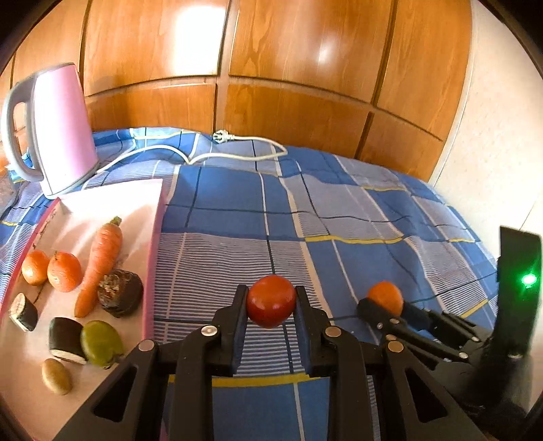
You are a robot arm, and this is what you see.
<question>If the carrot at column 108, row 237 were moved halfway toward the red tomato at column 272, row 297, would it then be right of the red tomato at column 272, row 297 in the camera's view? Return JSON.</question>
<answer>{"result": "no"}</answer>
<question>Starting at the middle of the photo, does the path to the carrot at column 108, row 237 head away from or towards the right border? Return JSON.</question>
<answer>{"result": "away from"}</answer>
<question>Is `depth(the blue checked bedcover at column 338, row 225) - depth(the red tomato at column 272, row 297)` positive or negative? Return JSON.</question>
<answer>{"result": "positive"}</answer>
